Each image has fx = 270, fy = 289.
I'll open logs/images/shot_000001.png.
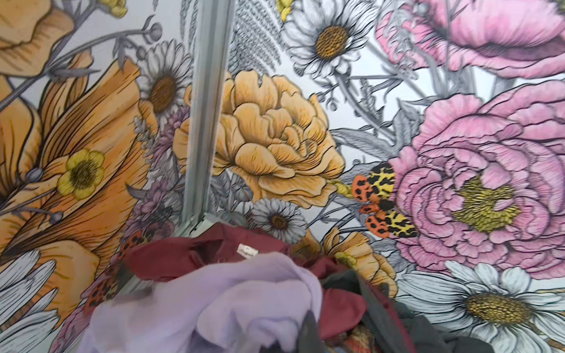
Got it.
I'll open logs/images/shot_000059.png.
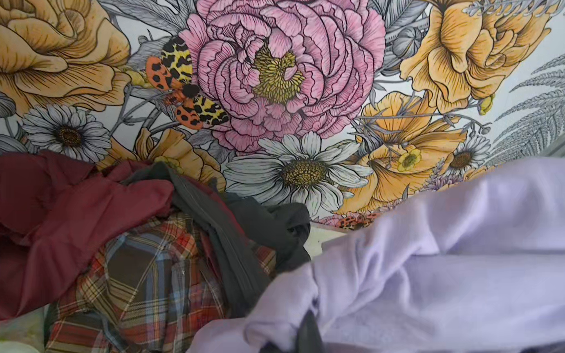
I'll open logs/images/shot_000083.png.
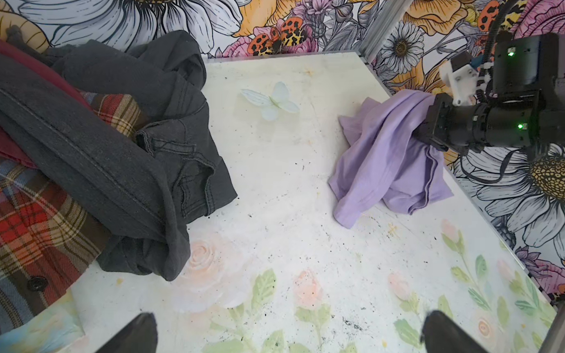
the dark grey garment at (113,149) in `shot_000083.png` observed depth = 25 cm
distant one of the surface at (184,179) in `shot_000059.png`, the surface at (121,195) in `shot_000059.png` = the surface at (184,179) in `shot_000059.png`
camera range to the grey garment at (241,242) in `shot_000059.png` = 42 cm
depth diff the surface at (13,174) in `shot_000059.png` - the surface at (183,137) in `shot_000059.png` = -13 cm
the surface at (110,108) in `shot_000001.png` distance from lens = 32 cm
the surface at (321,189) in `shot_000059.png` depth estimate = 67 cm
